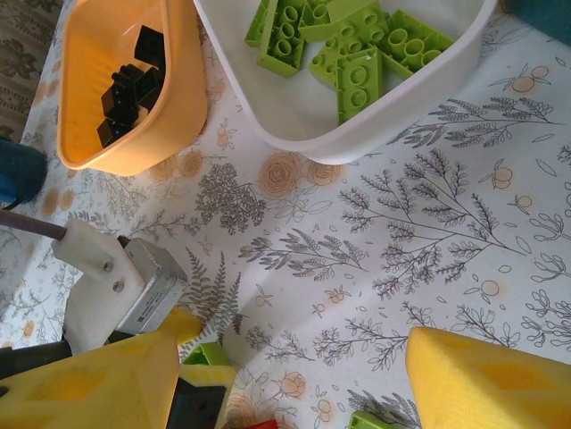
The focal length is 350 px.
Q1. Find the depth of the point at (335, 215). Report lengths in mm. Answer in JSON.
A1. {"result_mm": 260}

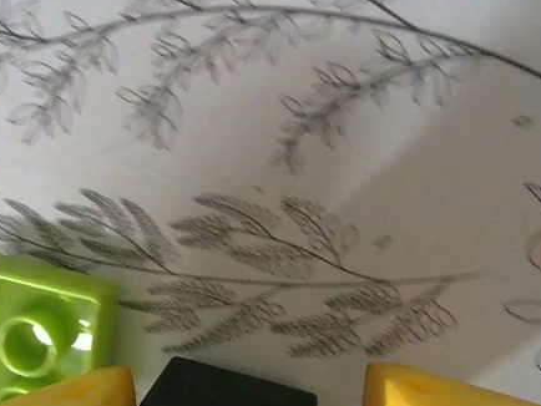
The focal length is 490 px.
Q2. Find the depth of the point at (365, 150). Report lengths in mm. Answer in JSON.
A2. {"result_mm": 97}

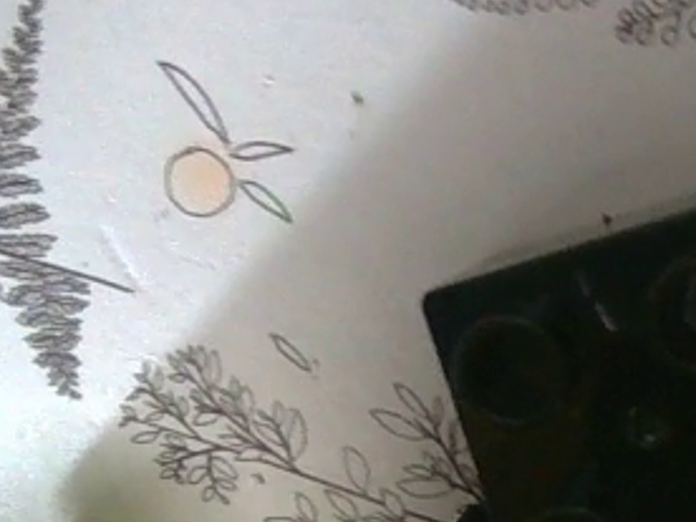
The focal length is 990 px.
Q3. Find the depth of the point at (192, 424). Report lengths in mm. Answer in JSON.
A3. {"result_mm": 120}

